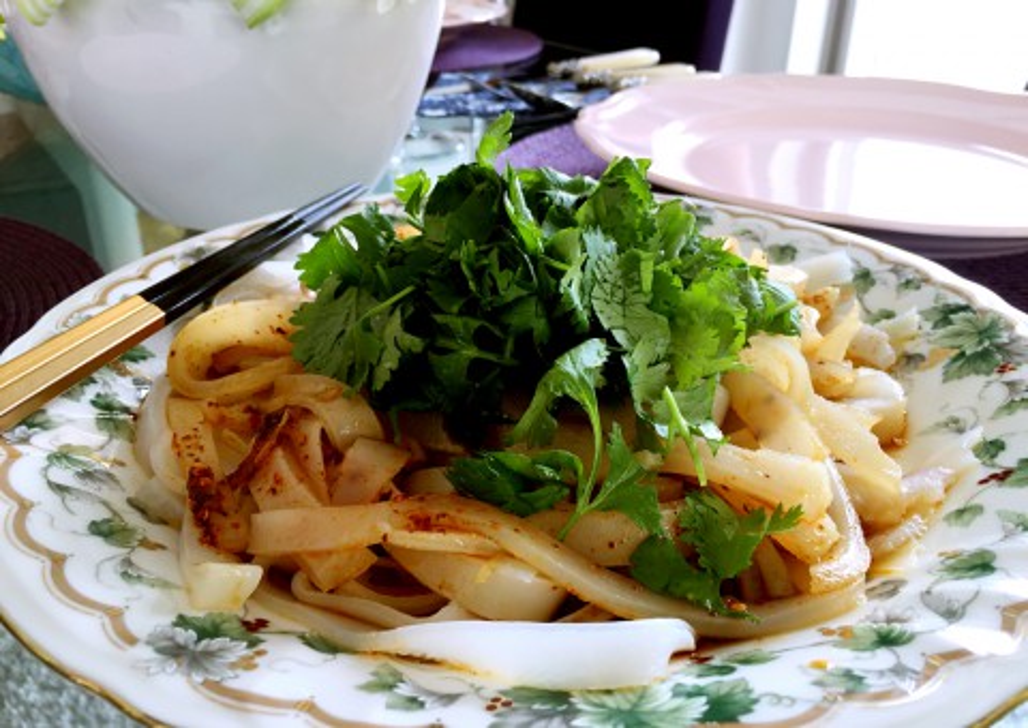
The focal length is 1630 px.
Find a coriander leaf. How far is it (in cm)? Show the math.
Location: (709, 547)
Opposite edges: (641, 583), (797, 508)
Apparent size = √((797 − 641)² + (583 − 508)²) = 173 px
Real size ≈ 3.6 cm
Distance = focal length × real size ÷ apparent size = 1630 × 3.6 ÷ 173 = 33.9 cm
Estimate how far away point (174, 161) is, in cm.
47.9
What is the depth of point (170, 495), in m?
0.36
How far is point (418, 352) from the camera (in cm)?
35.2
